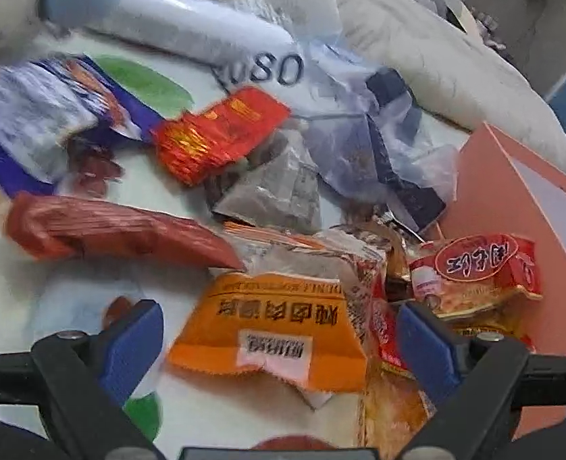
[request] How far does the orange packet at (276,329) lie from the point of view of this shot?
[A] 2.8 inches
[B] 4.2 inches
[C] 6.4 inches
[D] 9.6 inches
[reply] D
[request] Say whether the point at (89,300) is located less than 4 inches from the camera that shot this.
[A] Yes
[B] No
[reply] B
[request] What's the as-the-crow-flies distance from the orange packet at (276,329) to the point at (171,381)?
[A] 2.2 inches
[B] 1.3 inches
[reply] A
